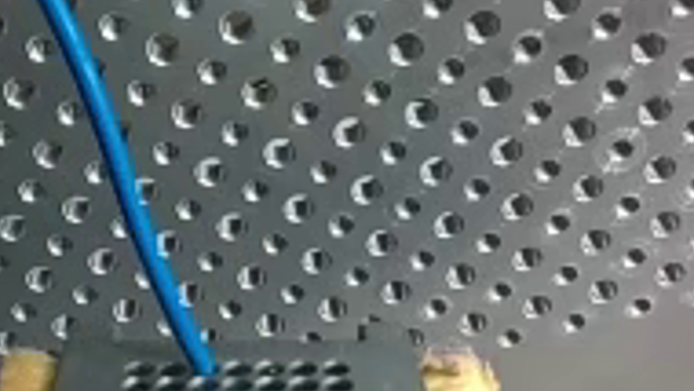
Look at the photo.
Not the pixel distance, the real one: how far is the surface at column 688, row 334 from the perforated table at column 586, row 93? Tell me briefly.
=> I'd say 10 centimeters.
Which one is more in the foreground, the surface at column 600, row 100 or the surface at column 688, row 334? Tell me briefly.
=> The closer one is the surface at column 600, row 100.
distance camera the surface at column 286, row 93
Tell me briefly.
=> It's roughly 29 centimeters from the lens.
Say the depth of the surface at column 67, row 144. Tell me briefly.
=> I'd say 29 centimeters.
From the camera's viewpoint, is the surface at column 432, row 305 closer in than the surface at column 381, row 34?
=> No.
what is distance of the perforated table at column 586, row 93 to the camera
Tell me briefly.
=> Approximately 31 centimeters.
